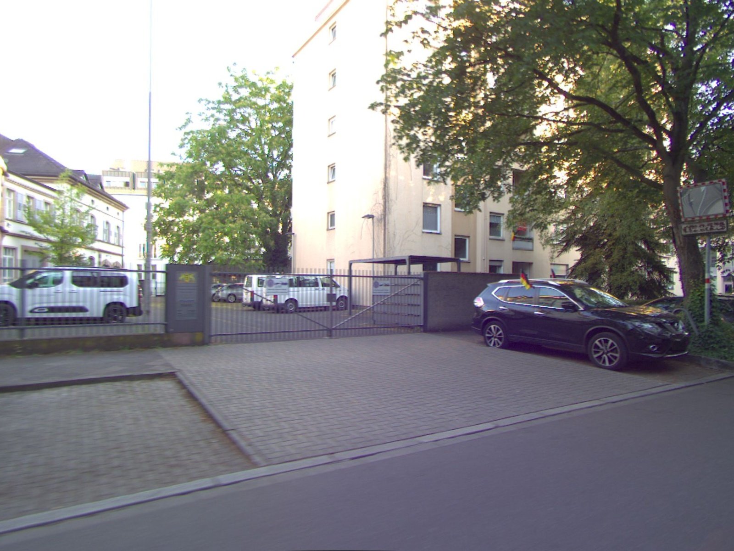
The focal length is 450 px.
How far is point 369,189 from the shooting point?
2399 centimetres

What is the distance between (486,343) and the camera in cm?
1118

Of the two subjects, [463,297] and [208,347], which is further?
[463,297]

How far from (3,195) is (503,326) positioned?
105 ft

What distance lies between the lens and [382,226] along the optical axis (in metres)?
23.1

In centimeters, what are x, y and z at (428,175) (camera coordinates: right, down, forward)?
(128, -201, 951)

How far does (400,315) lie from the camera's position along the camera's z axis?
1483cm

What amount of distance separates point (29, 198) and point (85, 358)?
30.6m

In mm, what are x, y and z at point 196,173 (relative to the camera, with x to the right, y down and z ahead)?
(-13622, -7793, 35506)

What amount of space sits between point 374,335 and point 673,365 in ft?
21.0

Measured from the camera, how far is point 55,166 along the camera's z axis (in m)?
34.8

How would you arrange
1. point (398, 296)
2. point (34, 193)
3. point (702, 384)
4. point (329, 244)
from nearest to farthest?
point (702, 384), point (398, 296), point (329, 244), point (34, 193)

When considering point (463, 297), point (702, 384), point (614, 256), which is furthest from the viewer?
point (614, 256)

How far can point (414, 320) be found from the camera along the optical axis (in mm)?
14117

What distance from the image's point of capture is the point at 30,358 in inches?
304

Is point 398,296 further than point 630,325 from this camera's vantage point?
Yes

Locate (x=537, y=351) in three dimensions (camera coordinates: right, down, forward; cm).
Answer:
(391, 169, 1056)

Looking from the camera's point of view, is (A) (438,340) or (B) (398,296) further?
(B) (398,296)

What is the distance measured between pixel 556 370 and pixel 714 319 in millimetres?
4554

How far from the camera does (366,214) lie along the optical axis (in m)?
23.1

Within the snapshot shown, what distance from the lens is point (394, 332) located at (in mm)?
12418

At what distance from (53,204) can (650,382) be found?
131 ft

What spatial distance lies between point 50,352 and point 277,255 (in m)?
31.2
